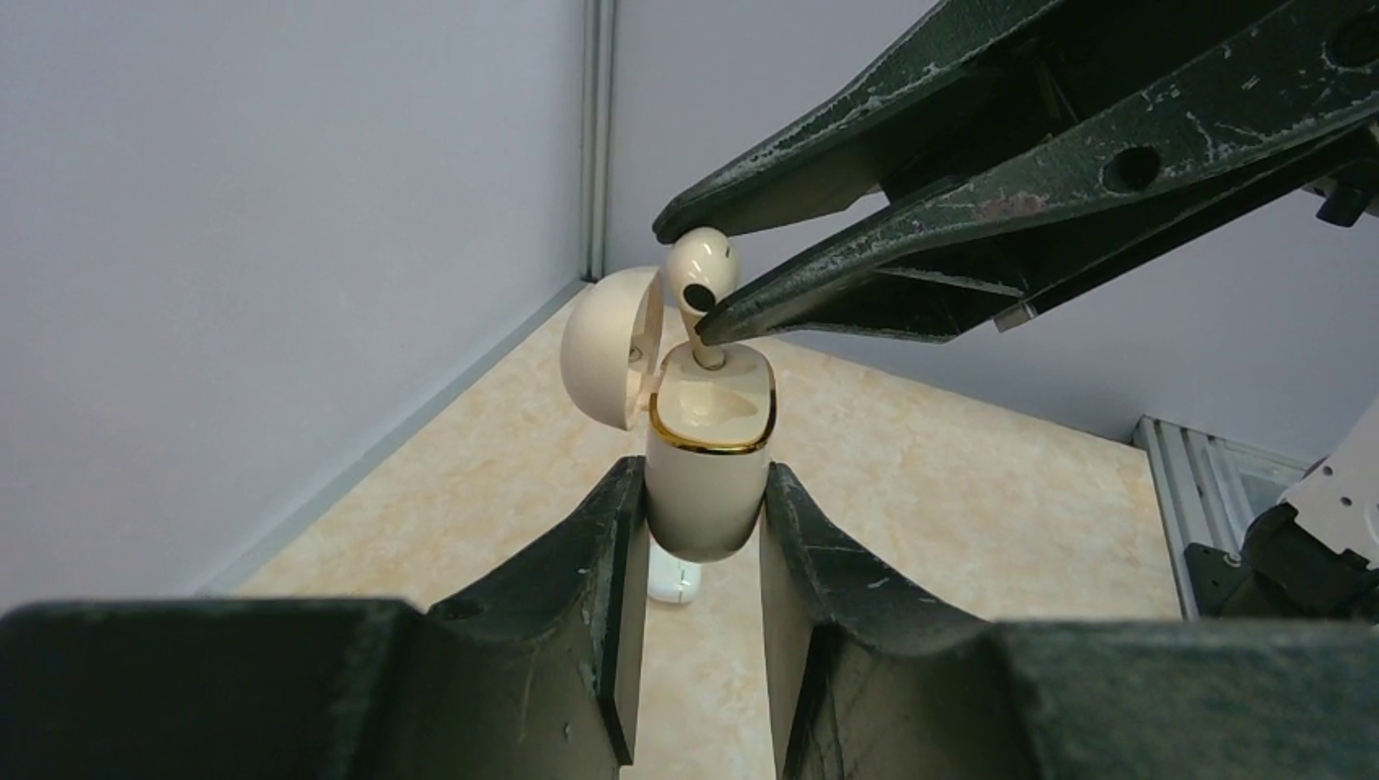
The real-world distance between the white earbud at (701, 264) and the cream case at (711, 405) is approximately 28 millimeters.
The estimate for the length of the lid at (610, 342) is 27 millimeters.
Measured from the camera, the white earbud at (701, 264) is 132 millimeters away.
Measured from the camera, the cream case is 124 millimeters away.
